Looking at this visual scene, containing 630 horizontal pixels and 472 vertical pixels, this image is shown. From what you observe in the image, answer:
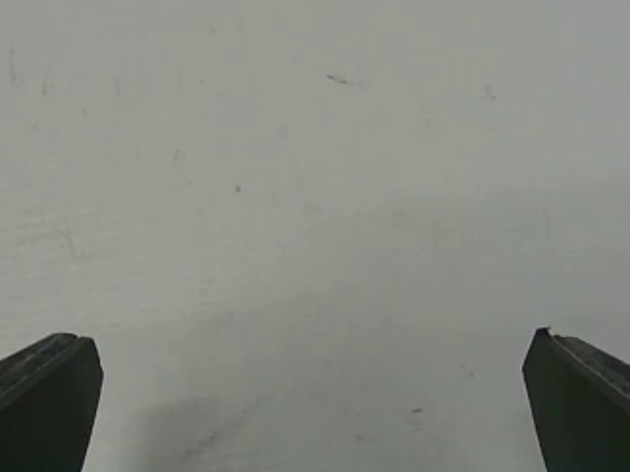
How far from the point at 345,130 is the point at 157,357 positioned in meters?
0.084

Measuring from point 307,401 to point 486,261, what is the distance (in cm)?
6.1

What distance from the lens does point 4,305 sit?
19.5cm

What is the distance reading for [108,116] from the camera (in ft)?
0.726

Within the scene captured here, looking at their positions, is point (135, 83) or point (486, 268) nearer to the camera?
point (486, 268)

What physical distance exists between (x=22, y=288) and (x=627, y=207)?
166 millimetres

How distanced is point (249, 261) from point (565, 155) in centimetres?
9.6

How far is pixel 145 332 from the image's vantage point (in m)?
0.192

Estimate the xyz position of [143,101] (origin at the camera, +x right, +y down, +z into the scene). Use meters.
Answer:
(-0.051, -0.040, 0.224)

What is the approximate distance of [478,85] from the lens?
23.0cm

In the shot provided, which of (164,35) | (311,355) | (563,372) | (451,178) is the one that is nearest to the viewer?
(563,372)

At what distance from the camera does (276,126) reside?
0.726 feet

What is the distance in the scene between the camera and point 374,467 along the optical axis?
179mm

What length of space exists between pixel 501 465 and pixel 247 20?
0.495 ft

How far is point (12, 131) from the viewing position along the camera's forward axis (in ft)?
0.717

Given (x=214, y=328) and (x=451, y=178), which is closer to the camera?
(x=214, y=328)

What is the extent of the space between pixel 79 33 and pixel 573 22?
0.510 feet

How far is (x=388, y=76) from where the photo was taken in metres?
0.230

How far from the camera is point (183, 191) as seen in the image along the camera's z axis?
0.692ft

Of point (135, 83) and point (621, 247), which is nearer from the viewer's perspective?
point (621, 247)

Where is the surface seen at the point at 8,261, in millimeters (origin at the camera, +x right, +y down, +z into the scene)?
(-81, 7, 200)

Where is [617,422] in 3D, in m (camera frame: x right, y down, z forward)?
(0.043, 0.026, 0.106)

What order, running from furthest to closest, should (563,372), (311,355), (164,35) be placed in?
(164,35)
(311,355)
(563,372)
